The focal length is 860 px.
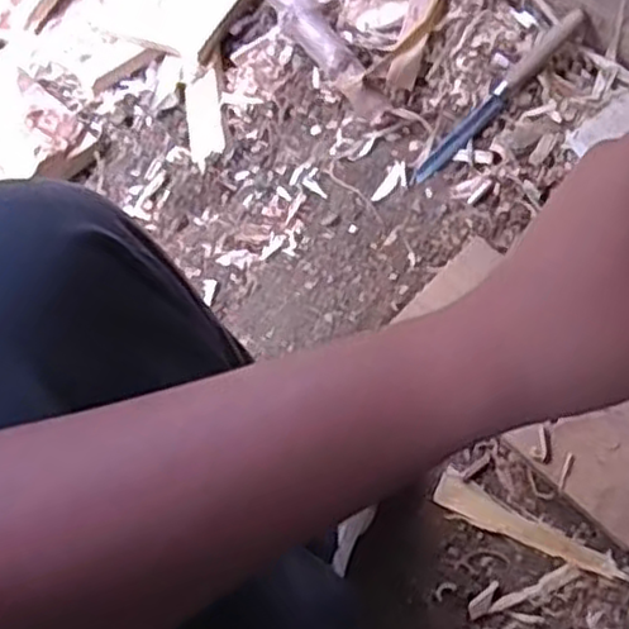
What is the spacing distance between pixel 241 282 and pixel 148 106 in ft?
0.884

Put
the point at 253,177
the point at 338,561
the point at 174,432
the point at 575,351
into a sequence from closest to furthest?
the point at 575,351, the point at 174,432, the point at 338,561, the point at 253,177

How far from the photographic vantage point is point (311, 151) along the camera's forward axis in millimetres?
885

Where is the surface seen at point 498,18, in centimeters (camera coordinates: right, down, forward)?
(18.6, -30.2, 85.0)

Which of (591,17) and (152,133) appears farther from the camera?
(152,133)

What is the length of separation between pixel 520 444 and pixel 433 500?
3.87 inches

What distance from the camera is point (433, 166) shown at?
0.832m

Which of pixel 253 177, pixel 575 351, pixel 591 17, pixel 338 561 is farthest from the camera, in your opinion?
pixel 253 177

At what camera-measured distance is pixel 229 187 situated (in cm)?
89.3

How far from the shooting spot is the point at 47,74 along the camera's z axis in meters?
1.121

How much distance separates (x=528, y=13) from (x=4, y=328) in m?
0.666

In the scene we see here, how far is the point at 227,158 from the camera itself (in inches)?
35.49

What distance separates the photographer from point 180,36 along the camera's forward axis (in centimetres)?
100.5

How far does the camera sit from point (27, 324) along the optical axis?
1.150 ft

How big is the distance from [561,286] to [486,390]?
37 millimetres

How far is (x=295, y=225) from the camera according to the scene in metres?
0.856

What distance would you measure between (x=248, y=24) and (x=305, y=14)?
15.8 cm

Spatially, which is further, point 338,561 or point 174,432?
point 338,561

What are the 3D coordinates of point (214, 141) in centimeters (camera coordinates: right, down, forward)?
(-10.3, -18.2, 91.6)

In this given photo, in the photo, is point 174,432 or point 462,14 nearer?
point 174,432

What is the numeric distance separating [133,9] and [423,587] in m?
0.771

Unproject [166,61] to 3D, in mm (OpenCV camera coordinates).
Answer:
(-171, -296, 1018)

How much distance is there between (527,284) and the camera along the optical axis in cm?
25.0
